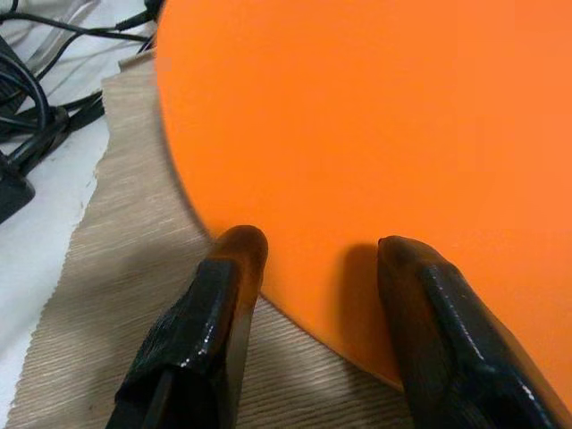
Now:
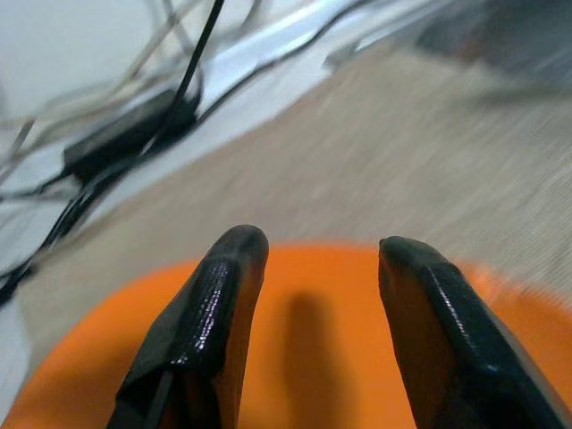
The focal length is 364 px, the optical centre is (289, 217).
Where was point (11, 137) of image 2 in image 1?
out of view
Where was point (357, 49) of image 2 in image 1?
out of view
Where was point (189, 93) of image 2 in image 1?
out of view
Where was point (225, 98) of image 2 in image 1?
out of view
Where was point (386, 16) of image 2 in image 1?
out of view
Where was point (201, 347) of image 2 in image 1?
on the gripper
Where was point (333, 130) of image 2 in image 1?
out of view
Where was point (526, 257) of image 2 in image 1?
out of view
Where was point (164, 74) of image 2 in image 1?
out of view
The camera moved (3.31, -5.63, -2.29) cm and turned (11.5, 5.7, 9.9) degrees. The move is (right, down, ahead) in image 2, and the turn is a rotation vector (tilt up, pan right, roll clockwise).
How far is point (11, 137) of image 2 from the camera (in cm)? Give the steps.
Match in image 1: out of view, so can't triangulate
Depth by eye ~ 34.7 cm
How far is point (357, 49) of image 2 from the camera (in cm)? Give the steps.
Match in image 1: out of view, so can't triangulate
Depth by eye ~ 34.4 cm
